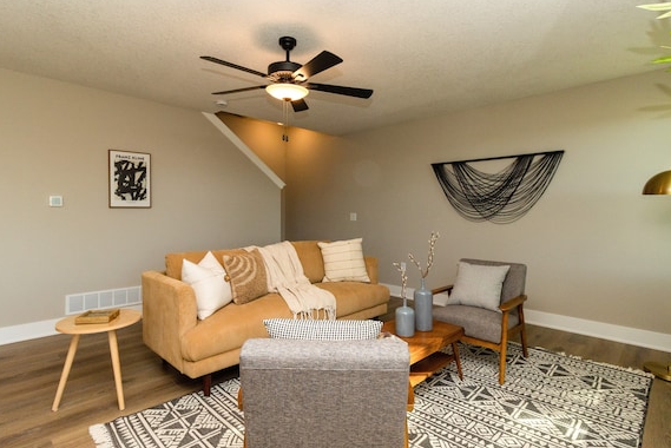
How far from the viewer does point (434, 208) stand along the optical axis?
477cm

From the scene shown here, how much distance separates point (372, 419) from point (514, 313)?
7.67 feet

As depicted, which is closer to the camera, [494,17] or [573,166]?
[494,17]

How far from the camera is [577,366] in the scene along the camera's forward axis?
9.32 feet

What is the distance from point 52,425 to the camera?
2.00 meters

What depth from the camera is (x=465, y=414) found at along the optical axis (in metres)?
2.16

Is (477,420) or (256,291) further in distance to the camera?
(256,291)

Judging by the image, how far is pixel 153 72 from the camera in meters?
3.31

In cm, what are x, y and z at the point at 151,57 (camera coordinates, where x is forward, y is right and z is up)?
(298, -157, 142)

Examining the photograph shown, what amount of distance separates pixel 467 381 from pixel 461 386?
0.10 meters

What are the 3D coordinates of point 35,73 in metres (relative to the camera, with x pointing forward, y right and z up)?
(3.38, -2.90, 1.46)

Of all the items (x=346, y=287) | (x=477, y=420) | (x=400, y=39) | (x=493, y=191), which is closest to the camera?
(x=477, y=420)

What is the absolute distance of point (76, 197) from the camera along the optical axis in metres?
3.71

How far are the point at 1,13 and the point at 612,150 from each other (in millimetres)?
5119

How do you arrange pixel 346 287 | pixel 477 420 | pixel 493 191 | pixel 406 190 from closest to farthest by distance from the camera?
pixel 477 420 < pixel 346 287 < pixel 493 191 < pixel 406 190

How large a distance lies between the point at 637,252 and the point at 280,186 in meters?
4.53

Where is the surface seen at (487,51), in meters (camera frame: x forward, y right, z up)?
(2.84, 1.23, 1.39)

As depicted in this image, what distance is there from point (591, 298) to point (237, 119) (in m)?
5.65

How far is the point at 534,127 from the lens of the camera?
3935 millimetres

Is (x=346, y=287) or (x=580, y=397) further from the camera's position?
(x=346, y=287)

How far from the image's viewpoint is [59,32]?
2.57m

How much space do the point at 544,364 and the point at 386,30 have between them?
114 inches

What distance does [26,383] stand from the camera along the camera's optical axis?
247cm
